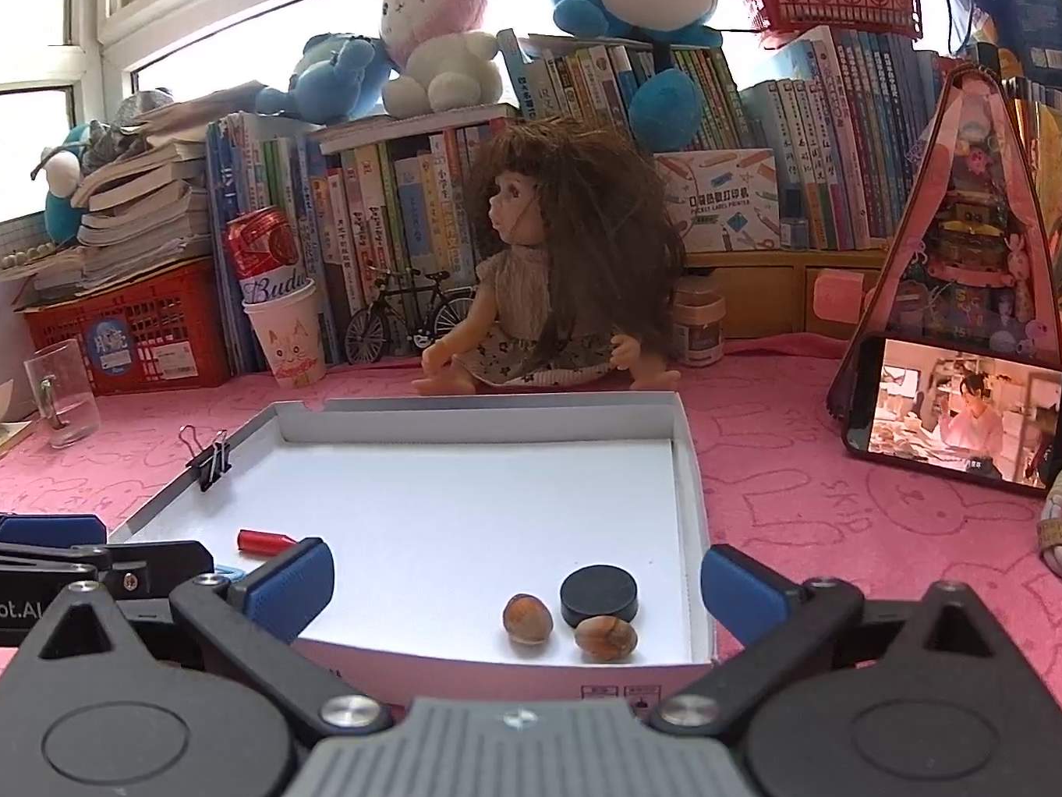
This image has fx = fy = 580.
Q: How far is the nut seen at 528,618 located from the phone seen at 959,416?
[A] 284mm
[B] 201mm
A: [A] 284mm
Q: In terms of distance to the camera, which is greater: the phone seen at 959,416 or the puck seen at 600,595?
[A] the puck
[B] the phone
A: [B] the phone
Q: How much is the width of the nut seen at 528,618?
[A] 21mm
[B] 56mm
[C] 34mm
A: [A] 21mm
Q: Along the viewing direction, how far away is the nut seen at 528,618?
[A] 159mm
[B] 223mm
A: [B] 223mm
